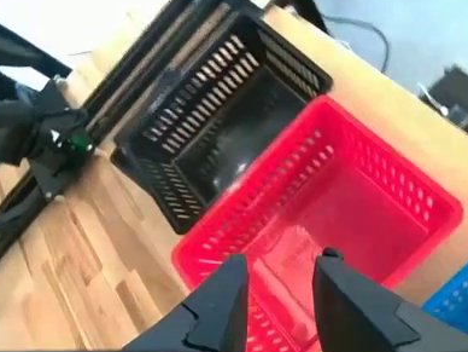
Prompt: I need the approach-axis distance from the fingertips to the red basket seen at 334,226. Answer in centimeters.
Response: 16.7 centimeters

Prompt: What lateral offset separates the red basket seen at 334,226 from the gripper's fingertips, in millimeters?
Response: right 55 millimeters

